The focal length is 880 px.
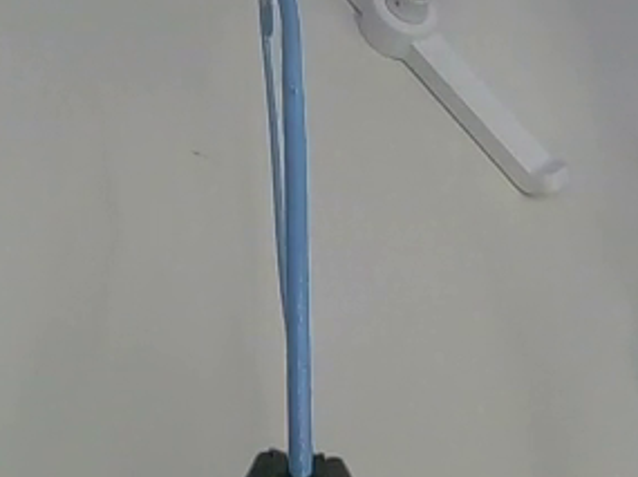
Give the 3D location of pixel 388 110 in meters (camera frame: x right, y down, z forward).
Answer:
(0.052, -0.094, 0.680)

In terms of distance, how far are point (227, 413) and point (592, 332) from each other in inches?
11.15

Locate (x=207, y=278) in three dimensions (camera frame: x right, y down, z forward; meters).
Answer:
(-0.070, 0.026, 0.546)

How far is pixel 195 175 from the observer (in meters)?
0.587

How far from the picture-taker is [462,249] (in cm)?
62.9

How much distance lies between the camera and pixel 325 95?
2.189 feet

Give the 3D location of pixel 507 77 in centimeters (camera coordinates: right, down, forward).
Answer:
(15.6, -13.2, 75.0)

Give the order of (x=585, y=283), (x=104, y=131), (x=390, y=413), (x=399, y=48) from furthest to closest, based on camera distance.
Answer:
(x=399, y=48)
(x=585, y=283)
(x=104, y=131)
(x=390, y=413)

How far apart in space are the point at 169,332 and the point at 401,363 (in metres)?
0.150

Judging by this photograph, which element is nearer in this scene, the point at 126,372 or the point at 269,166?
the point at 126,372

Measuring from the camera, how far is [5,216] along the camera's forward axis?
0.524m

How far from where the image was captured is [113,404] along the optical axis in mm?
480

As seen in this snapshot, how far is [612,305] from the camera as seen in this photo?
0.648 m

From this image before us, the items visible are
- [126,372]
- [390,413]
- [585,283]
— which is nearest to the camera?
[126,372]

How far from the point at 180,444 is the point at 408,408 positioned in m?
0.148

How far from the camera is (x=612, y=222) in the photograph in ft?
2.285

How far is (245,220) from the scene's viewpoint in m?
0.580

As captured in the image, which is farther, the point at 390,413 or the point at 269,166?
the point at 269,166

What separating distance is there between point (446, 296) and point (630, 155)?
0.829ft

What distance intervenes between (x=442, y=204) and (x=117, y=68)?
247 millimetres

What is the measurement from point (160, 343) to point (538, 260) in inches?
11.55

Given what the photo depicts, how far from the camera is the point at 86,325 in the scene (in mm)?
501

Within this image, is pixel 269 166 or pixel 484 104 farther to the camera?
pixel 484 104
